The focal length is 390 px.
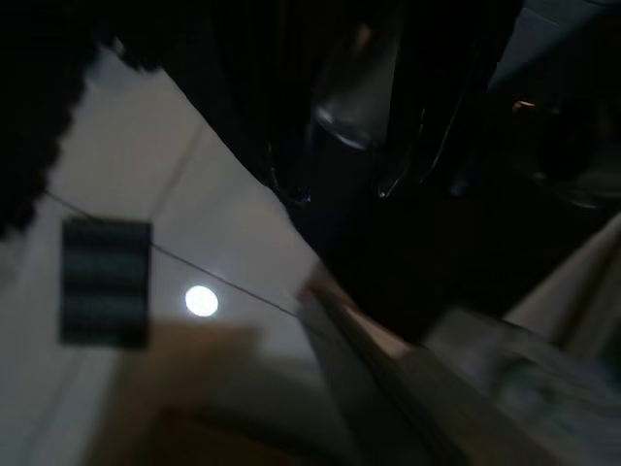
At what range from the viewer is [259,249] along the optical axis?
2.185 feet

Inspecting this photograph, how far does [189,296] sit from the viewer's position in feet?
2.188

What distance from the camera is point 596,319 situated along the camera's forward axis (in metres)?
0.826

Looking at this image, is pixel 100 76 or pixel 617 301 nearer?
pixel 100 76

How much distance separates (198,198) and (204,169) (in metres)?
0.049

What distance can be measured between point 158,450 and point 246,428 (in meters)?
0.179

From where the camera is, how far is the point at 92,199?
610mm

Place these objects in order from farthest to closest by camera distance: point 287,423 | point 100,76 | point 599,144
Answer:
1. point 287,423
2. point 100,76
3. point 599,144

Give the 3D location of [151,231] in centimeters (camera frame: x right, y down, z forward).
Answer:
(-26.3, -1.0, 63.5)

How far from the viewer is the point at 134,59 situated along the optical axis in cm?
56.6

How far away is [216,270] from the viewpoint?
2.179 ft

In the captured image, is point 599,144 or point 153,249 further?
point 153,249

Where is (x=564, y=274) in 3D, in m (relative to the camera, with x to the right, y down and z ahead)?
(0.537, 0.078, 0.802)

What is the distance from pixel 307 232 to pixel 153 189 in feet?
0.864

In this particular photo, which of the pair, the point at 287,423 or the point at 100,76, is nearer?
the point at 100,76

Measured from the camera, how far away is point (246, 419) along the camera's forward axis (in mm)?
787

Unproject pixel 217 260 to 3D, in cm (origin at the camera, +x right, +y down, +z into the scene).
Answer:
(-15.9, 4.0, 66.1)

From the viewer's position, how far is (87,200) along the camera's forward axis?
1.998 ft

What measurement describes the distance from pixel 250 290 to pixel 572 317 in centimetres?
69.8

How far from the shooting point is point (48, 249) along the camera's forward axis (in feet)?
1.979

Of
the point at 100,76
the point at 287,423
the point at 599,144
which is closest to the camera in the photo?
the point at 599,144

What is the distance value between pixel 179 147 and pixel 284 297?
312 mm

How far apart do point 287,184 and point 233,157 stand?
58.6cm
